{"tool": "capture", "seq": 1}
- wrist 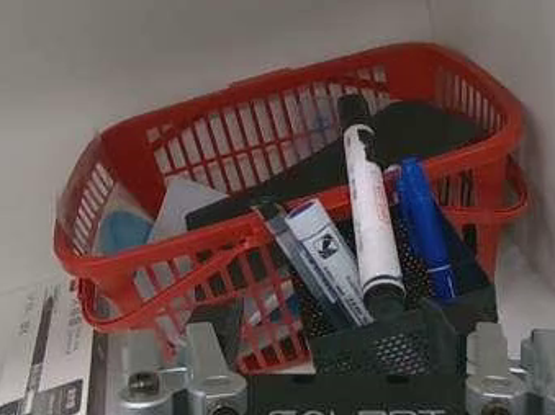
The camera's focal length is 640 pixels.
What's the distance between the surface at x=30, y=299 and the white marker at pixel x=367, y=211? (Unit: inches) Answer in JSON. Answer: {"answer_in": 11.4}
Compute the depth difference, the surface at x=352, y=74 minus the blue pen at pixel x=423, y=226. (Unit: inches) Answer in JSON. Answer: {"answer_in": 6.7}
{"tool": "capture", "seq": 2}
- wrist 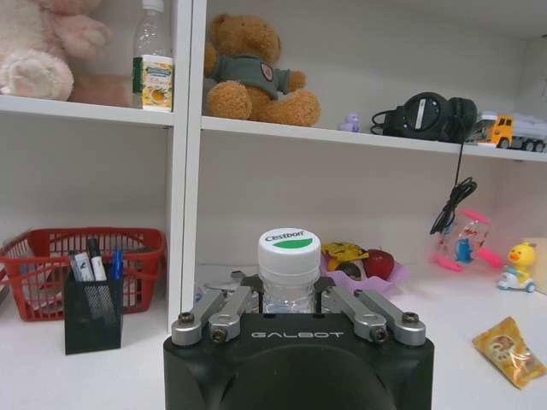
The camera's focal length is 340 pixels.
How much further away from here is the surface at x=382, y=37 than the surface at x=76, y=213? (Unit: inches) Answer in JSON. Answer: {"answer_in": 5.5}
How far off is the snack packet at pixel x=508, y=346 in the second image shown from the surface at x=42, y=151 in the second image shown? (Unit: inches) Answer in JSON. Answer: {"answer_in": 34.3}
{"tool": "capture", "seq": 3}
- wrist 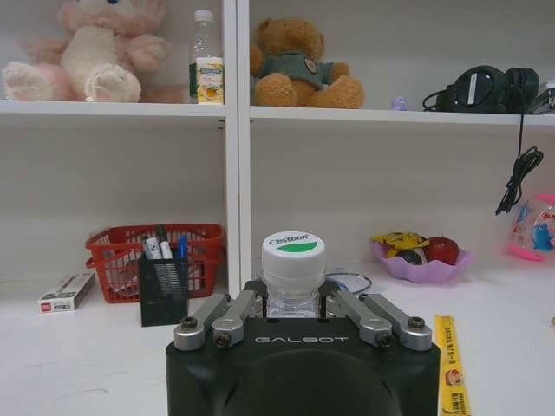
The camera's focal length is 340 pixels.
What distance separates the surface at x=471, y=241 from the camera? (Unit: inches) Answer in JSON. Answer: {"answer_in": 36.2}
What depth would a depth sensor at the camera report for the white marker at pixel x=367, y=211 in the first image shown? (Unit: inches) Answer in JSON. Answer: {"answer_in": 10.9}
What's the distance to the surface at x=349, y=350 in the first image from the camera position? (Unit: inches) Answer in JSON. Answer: {"answer_in": 9.2}
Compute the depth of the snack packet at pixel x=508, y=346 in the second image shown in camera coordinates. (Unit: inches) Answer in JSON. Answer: {"answer_in": 20.1}
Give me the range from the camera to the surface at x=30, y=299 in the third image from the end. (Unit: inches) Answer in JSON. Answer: {"answer_in": 18.2}
